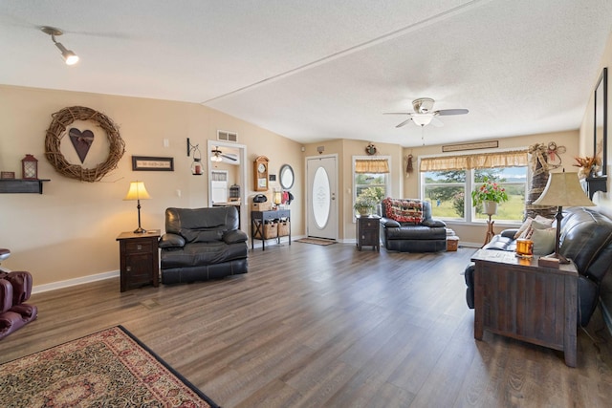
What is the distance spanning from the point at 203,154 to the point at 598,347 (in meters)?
5.37

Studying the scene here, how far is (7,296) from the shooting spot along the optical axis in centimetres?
257

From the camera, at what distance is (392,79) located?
349 cm

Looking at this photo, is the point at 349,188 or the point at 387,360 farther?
the point at 349,188

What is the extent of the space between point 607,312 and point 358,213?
14.0 feet

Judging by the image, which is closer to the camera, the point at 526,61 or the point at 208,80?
the point at 526,61

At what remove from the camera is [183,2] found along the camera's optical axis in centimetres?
220

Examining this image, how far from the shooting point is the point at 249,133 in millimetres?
5887

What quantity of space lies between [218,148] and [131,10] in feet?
16.6

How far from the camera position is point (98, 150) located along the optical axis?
404cm

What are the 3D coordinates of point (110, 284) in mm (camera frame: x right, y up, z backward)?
(-2624, -1078, -3859)

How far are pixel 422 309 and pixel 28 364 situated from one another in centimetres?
322

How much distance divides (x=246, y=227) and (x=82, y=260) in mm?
2688

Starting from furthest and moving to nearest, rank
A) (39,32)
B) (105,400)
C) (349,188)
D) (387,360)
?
1. (349,188)
2. (39,32)
3. (387,360)
4. (105,400)

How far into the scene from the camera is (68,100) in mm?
3803

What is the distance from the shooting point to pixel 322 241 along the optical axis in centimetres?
666

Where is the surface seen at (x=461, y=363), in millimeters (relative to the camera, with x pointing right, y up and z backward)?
(1057, -1086, -1956)

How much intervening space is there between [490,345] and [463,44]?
2.62 m

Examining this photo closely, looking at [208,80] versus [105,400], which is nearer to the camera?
[105,400]

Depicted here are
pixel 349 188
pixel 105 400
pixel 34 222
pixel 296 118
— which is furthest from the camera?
pixel 349 188

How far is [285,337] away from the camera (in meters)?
2.34

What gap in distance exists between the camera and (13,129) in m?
3.46

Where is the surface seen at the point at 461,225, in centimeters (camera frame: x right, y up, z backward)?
(336, -46, -622)
